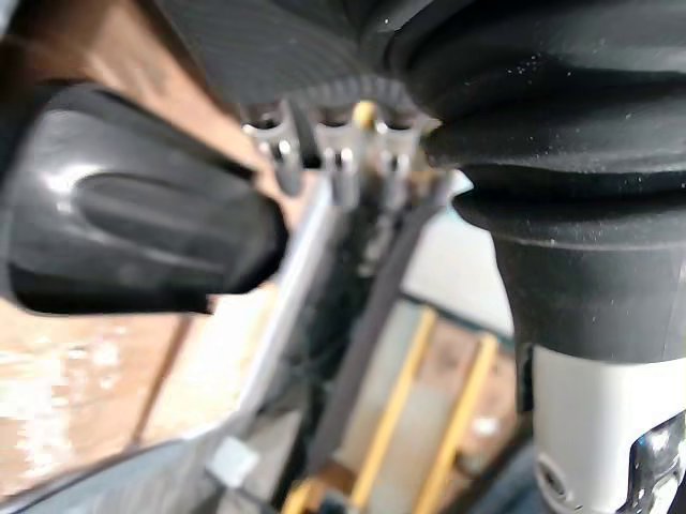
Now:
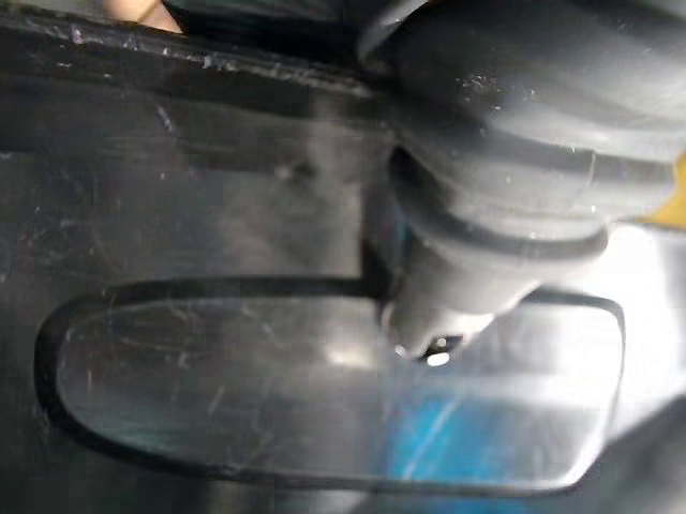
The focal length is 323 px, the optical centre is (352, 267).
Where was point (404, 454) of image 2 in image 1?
out of view
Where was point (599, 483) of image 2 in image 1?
out of view
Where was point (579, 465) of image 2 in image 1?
out of view
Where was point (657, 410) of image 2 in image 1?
out of view
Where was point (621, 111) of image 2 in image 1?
out of view
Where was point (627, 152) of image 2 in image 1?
out of view
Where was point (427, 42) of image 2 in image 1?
on the gripper
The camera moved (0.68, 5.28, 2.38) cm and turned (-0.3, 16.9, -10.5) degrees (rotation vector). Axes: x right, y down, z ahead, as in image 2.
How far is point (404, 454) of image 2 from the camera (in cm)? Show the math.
Match in image 1: out of view, so can't triangulate
Depth ≈ 12.2 cm
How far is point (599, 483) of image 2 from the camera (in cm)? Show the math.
Match in image 1: out of view, so can't triangulate
Depth ≈ 13.5 cm
